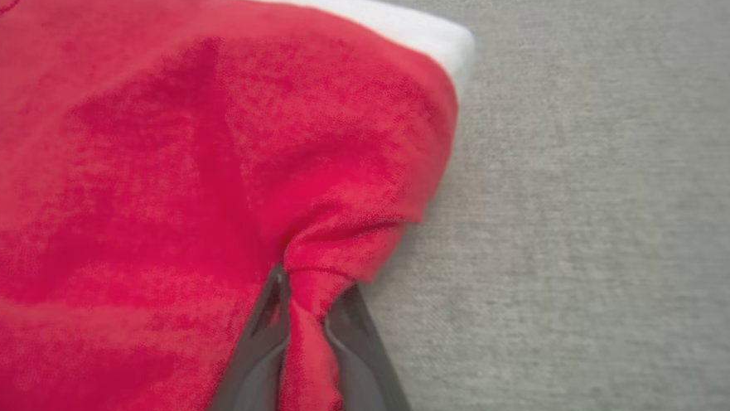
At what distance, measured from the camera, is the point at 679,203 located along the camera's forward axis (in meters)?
0.106

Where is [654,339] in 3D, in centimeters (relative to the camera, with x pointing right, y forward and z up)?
(5.7, 8.7, -2.7)

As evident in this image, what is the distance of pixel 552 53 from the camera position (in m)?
0.146

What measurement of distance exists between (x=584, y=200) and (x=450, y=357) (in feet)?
0.173

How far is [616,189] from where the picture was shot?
0.109 m

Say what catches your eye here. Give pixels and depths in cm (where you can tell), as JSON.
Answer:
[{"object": "grey worktop", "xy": [646, 194], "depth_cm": 10.8}, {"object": "folded red garment", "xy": [107, 176]}]

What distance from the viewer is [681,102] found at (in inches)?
5.01

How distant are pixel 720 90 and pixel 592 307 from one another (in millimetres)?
84

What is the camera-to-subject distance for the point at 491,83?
0.452ft

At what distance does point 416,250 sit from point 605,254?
41 mm

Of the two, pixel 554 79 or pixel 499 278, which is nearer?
pixel 499 278

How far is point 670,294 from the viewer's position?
0.093 meters

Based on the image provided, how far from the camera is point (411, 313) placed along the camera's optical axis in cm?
9.2

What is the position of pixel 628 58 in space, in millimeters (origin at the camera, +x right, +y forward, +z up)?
(81, 141, 45)

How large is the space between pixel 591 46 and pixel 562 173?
0.059 m

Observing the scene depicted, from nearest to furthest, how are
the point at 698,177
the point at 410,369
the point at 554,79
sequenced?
the point at 410,369, the point at 698,177, the point at 554,79

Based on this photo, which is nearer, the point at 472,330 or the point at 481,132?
the point at 472,330

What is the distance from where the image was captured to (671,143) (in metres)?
0.118
